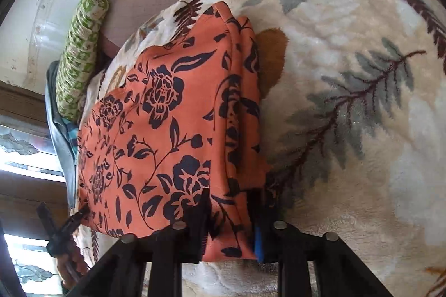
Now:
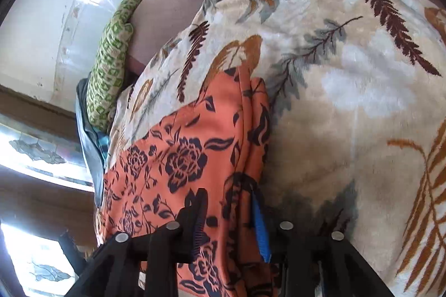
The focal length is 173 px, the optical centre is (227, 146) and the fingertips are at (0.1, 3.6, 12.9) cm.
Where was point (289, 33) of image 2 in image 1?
[332, 43]
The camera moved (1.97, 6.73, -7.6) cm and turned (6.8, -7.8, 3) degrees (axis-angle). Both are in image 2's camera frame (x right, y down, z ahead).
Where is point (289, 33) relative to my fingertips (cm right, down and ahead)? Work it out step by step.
Same point in image 1: (332, 43)
Lens distortion: too large to triangulate
Depth ≈ 18.3 cm
Right of the camera ≈ 8.2 cm
Down from the camera ≈ -15.1 cm
From the fingertips = (right, down, depth) - fingertips = (8.2, -15.1, 18.3) - (0.1, 3.6, 12.9) = (8.1, -18.7, 5.4) cm
Between the fingers? no
